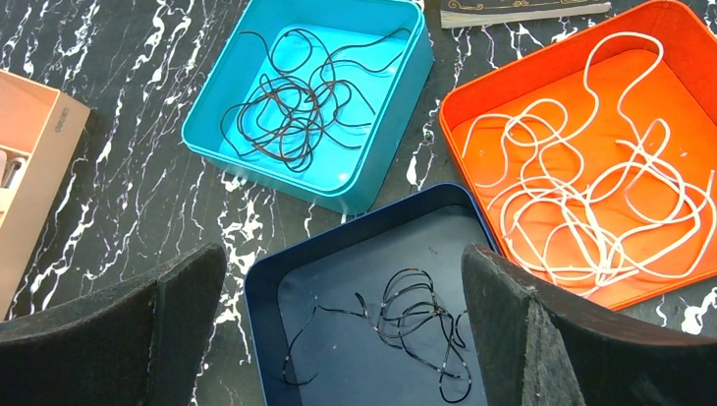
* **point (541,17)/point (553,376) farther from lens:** point (541,17)
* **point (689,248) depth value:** 285 mm
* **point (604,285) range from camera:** 293 mm
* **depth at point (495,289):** 112 mm
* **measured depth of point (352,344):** 339 mm
